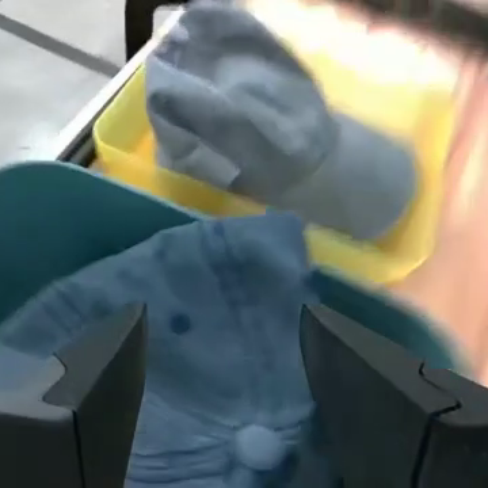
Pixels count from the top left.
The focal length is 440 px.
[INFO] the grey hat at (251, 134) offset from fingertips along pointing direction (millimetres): 220
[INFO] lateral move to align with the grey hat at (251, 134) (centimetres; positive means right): +3
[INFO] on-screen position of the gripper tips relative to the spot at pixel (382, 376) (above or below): above
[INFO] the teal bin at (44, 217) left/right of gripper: left
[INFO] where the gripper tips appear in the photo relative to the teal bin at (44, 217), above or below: below
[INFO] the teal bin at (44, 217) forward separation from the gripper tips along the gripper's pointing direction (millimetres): 148
